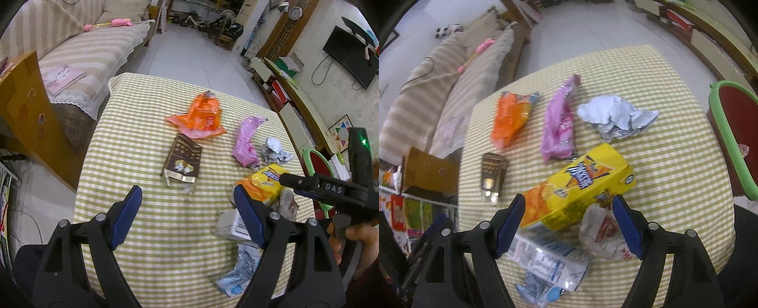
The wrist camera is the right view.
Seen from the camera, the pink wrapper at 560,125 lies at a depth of 0.205 meters.
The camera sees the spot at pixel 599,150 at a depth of 0.164 meters.
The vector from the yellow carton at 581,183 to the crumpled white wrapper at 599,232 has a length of 0.054 meters.
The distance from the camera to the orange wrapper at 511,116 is 0.221 meters.
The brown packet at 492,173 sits 0.222 meters from the camera.
